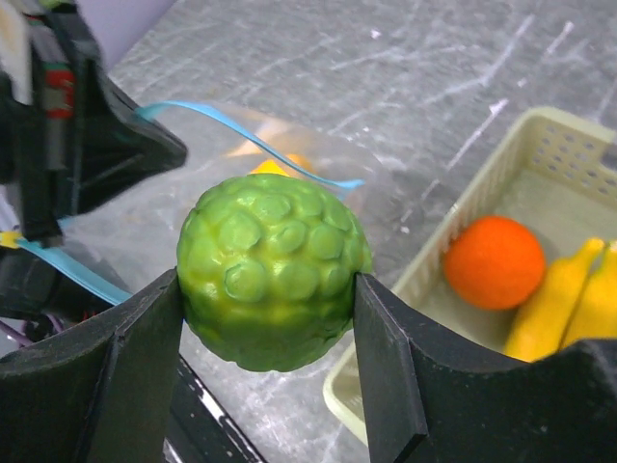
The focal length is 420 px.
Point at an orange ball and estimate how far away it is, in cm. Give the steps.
Location: (496, 258)
Endpoints: (461, 298), (528, 231)
Size in the image = √((528 − 461)² + (298 − 231)²) = 95 px
Actual size ≈ 7.3 cm
Distance = focal length × actual size / size in the image = 420 × 7.3 / 95 = 32.3 cm
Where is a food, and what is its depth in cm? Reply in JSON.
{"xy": [274, 255], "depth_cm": 12.8}
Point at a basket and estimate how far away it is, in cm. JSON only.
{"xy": [572, 177], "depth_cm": 36.7}
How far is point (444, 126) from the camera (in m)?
0.446
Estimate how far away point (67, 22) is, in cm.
15.1
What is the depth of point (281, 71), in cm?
54.0
